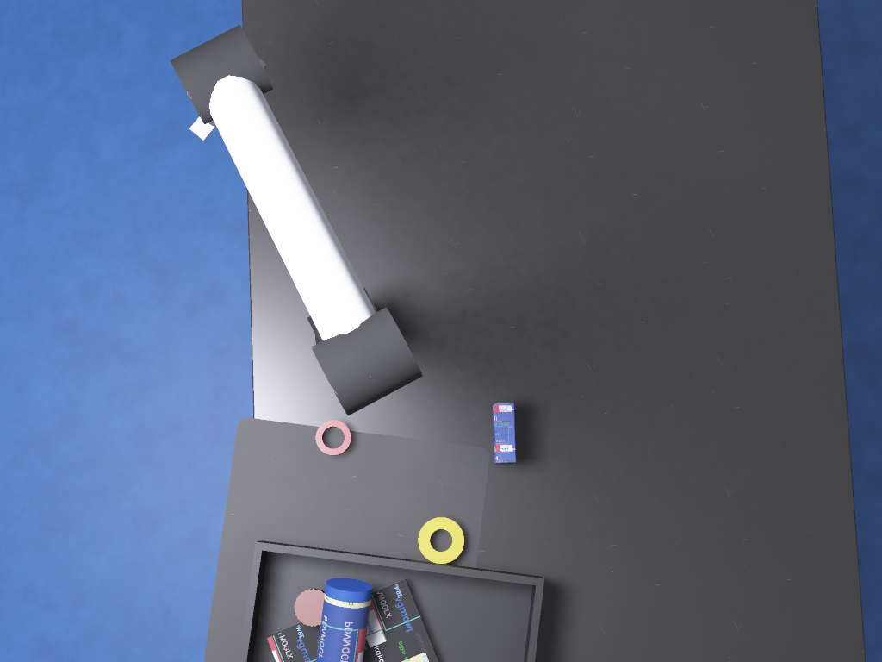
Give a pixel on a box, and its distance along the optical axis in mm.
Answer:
(504, 434), 2122 mm

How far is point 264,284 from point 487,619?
0.576 m

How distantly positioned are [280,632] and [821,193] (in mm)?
1002

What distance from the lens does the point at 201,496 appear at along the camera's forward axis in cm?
302.4

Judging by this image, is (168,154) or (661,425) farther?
(168,154)

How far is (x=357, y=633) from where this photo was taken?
81.50 inches

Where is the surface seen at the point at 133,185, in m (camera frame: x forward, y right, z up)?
(3.097, -0.624, 0.294)

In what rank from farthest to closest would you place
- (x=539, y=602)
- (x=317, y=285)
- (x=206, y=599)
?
(x=206, y=599), (x=539, y=602), (x=317, y=285)

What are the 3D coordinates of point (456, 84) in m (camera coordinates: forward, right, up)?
(2.251, 0.022, 0.364)

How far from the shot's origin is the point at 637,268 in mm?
2218

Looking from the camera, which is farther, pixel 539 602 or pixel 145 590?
pixel 145 590

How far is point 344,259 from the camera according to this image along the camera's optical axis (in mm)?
1639

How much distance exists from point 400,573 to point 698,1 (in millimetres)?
945

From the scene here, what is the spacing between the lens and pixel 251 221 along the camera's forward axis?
87.73 inches

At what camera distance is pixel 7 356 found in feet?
10.031

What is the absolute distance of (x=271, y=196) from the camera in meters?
1.661

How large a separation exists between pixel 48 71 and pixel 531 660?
1705 mm

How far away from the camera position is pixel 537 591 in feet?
6.859
